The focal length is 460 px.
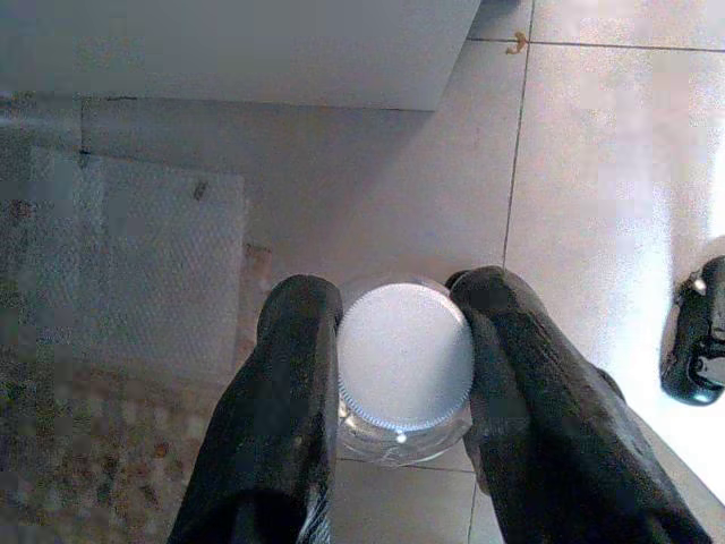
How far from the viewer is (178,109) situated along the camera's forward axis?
0.609 meters

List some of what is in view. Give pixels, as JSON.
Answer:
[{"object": "white-lidded glass jar", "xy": [404, 356]}]

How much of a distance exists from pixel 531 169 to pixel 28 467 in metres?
0.862

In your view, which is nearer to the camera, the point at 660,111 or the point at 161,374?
the point at 660,111

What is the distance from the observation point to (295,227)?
24.41 inches

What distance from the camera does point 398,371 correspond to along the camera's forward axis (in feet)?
0.286

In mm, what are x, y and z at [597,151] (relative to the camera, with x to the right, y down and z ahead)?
(294, -157, 589)

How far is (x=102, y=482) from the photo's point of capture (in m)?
0.708

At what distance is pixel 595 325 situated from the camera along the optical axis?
0.616 m

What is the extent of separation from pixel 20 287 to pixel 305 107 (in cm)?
48.2

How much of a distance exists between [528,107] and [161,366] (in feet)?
2.007

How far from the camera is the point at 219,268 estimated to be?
0.631 metres

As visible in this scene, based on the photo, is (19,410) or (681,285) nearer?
(681,285)

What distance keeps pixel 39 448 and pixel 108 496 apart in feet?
0.424

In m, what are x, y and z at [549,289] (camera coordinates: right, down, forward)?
(0.242, 0.020, 0.614)

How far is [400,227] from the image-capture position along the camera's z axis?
2.018ft

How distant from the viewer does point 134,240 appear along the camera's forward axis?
0.634 m

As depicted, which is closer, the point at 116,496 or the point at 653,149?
the point at 653,149
